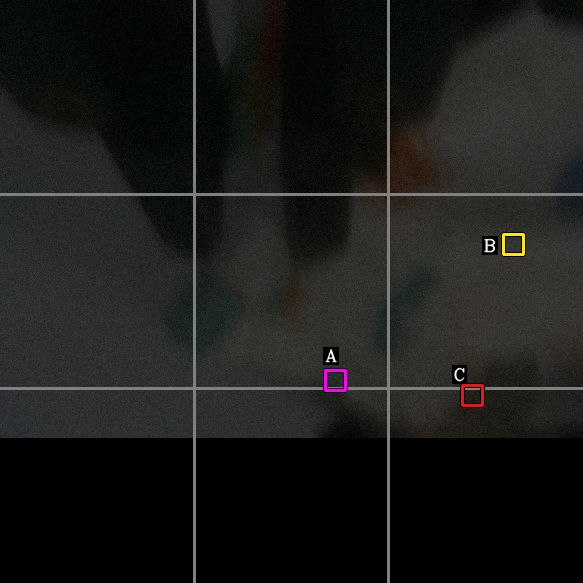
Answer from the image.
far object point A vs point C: point C
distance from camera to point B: 0.127 meters
